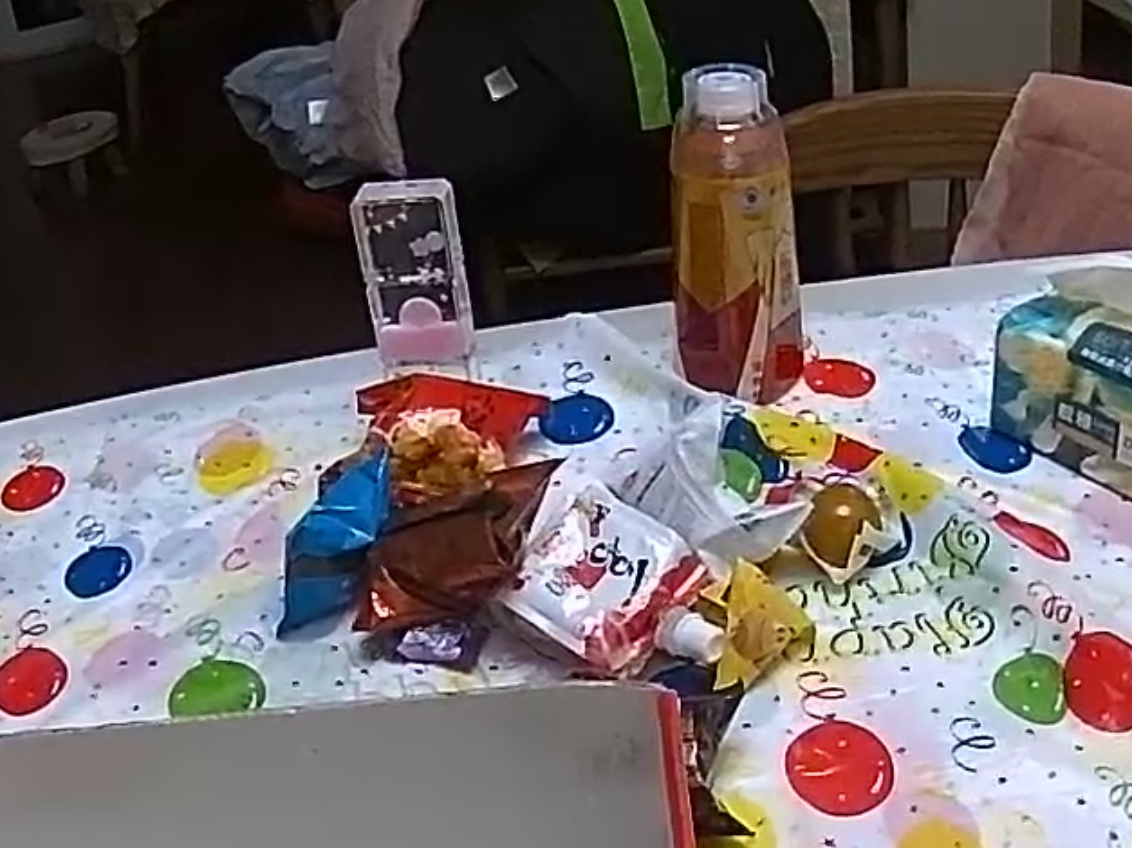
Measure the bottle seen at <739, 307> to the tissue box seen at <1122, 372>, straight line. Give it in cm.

~21cm

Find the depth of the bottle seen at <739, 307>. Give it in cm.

Its depth is about 70cm.

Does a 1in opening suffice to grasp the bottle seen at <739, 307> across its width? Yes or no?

No

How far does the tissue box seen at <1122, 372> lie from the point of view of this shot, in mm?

About 585mm from the camera.

